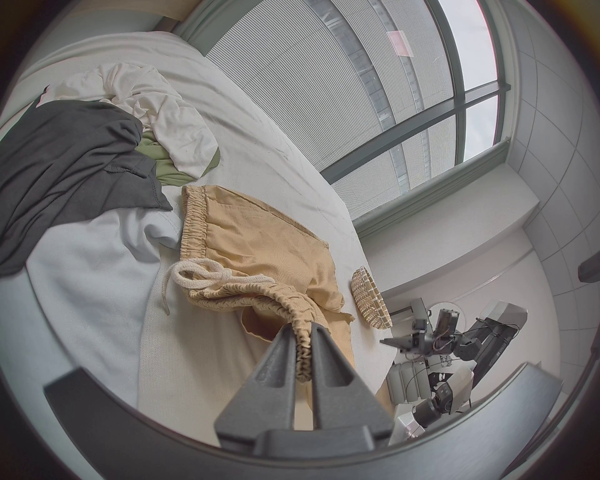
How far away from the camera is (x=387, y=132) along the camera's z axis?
115.3 centimetres

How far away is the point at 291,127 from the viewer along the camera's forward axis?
3.465 feet

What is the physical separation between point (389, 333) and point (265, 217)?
1.05 meters

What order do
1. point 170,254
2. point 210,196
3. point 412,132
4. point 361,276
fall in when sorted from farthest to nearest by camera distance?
point 412,132, point 361,276, point 210,196, point 170,254

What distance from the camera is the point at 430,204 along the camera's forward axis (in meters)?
1.69

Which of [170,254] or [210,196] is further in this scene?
[210,196]

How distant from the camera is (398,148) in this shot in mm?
1226

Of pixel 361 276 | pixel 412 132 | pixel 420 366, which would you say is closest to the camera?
pixel 361 276

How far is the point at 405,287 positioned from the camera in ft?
6.26

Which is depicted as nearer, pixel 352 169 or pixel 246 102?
pixel 246 102

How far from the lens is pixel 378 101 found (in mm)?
945

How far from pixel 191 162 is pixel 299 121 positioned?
1.11 metres

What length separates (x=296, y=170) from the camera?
726 millimetres

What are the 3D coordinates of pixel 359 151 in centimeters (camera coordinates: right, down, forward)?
(53.5, -79.3, 128.7)

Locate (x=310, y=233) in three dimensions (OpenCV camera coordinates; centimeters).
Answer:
(3.4, -2.1, 49.9)

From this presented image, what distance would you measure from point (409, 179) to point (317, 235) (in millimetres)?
1657

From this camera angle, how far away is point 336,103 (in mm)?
958

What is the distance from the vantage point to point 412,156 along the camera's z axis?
1293mm

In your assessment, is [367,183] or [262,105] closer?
[262,105]

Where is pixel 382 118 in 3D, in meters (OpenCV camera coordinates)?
(0.694, -1.021, 1.069)

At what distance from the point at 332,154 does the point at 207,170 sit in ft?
4.34

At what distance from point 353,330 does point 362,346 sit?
8.2 cm

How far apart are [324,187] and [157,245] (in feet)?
3.56
